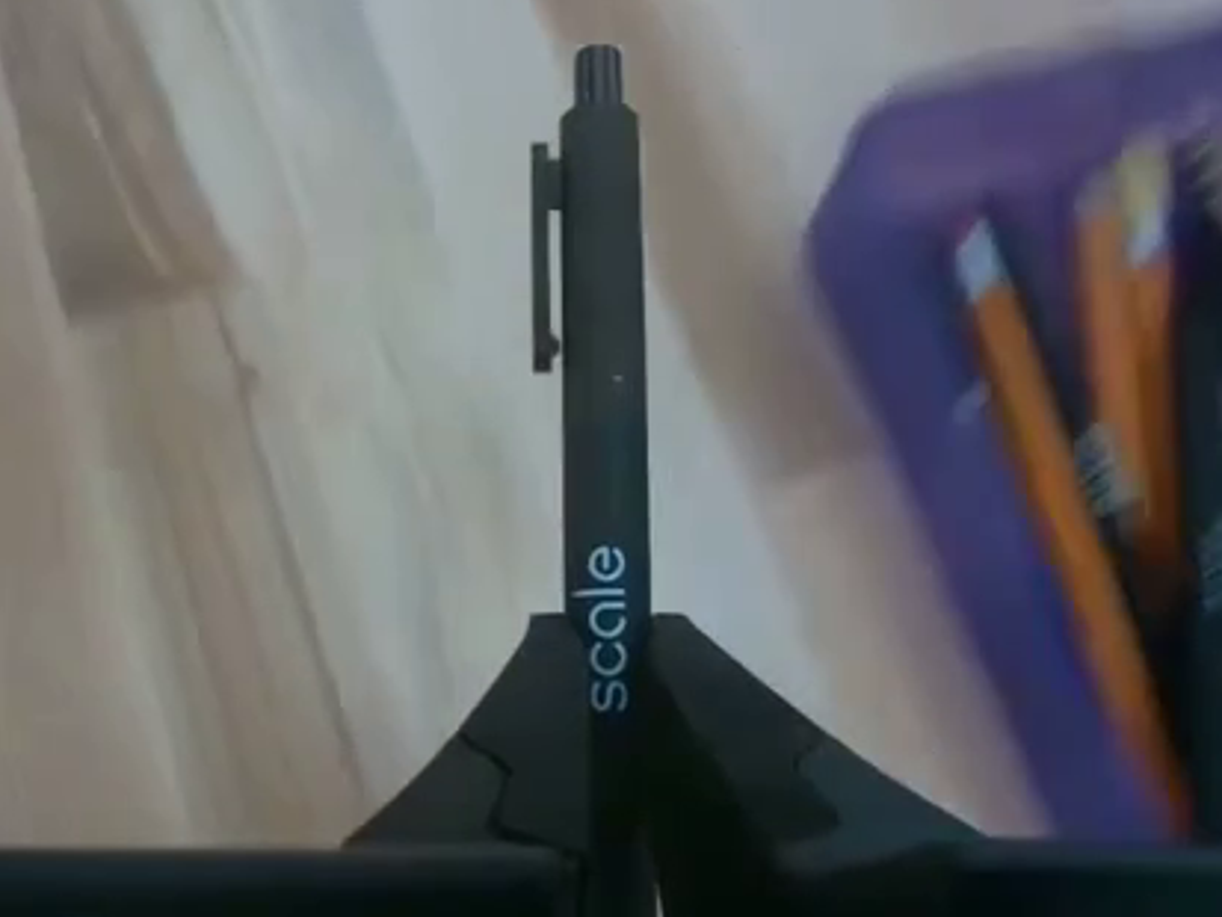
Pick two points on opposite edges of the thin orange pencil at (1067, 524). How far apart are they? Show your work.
Real size ~ 12.9 cm
Endpoints: (965, 235), (1172, 820)
Apparent size = sqrt((1172 - 965)**2 + (820 - 235)**2) = 621 px
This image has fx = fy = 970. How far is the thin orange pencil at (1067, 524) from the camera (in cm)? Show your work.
Depth = focal length * real size / apparent size = 970 * 12.9 / 621 = 20.1 cm
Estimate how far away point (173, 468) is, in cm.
19.9
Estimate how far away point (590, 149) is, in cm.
11.4
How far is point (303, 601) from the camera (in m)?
0.194
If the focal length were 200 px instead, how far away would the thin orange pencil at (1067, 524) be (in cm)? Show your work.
Depth = focal length * real size / apparent size = 200 * 12.9 / 621 = 4.2 cm
